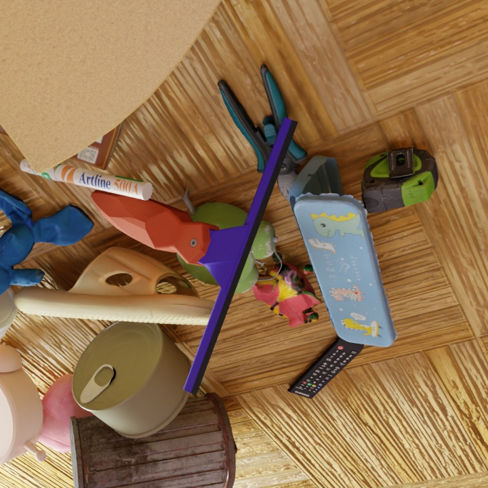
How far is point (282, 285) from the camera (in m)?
0.65
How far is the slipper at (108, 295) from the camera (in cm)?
67.3
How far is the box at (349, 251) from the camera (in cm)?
59.5
